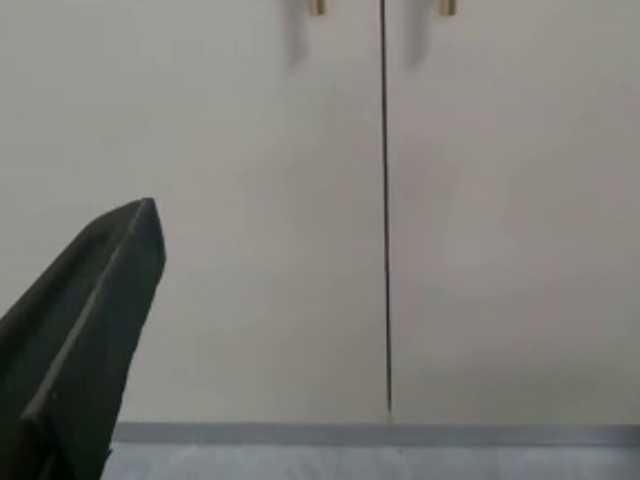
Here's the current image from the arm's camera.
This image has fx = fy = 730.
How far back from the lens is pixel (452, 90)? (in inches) Pixel (452, 90) sits about 20.6 inches away.
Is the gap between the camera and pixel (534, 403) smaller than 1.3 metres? yes
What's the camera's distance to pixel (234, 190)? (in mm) I'd estimate 598 millimetres.
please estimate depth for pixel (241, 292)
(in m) I'd estimate 0.673 metres.
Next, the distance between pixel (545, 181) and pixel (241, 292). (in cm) The distance is about 28.5 centimetres.
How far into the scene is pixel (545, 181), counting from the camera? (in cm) The depth is 56.7 centimetres.
